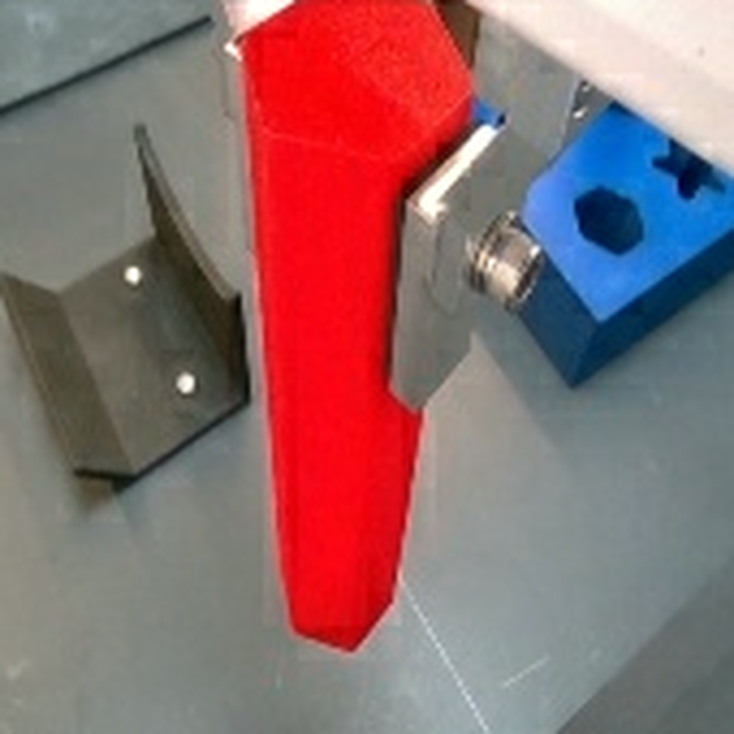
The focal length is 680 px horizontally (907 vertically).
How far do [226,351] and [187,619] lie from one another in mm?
115

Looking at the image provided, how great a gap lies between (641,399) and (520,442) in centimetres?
8.2

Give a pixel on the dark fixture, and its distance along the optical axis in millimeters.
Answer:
(127, 364), 400 millimeters

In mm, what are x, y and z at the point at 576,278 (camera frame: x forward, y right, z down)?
(394, 118, -37)

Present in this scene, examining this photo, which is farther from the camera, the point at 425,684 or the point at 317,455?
the point at 425,684

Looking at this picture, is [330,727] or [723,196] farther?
[723,196]

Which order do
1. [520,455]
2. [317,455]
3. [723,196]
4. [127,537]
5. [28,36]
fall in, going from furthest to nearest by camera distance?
[28,36] → [723,196] → [520,455] → [127,537] → [317,455]

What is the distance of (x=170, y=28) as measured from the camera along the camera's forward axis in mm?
548

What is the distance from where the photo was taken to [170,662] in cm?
33.0

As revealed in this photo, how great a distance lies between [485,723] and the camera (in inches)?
12.95

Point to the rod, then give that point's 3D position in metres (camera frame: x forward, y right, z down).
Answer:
(334, 390), at (0.140, -0.007, 0.004)

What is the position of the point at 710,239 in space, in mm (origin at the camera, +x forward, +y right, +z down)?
(415, 202, -56)

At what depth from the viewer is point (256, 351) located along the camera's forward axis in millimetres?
419

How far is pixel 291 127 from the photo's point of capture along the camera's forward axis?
10.8 centimetres

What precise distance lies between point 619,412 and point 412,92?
1.115 ft

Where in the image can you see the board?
(610, 295)

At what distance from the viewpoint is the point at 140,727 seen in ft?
1.034

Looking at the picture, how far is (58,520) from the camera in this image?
1.180ft

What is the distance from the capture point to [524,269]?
0.107 meters

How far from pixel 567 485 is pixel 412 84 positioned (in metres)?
0.309
